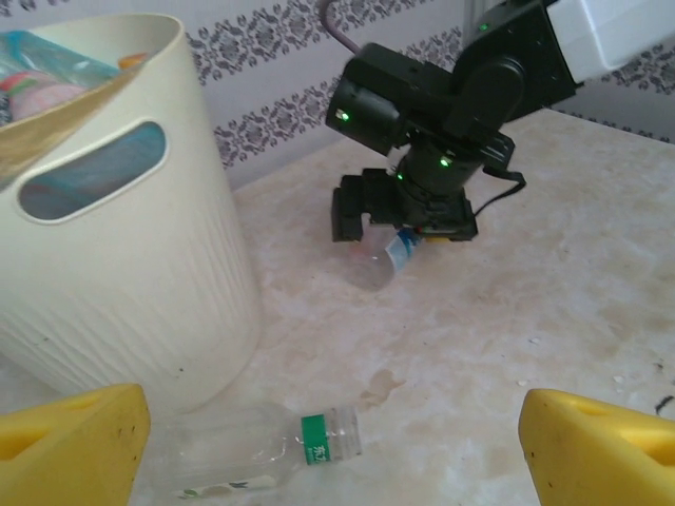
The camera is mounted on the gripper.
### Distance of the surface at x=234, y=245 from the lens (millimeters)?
Looks like 375 mm.

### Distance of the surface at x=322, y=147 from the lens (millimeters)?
Looks like 765 mm.

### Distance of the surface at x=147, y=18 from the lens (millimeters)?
Looks like 344 mm.

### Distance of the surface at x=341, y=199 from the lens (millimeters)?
Looks like 415 mm.

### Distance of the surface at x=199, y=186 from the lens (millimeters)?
Looks like 305 mm.

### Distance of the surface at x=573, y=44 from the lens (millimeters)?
Looks like 226 mm.

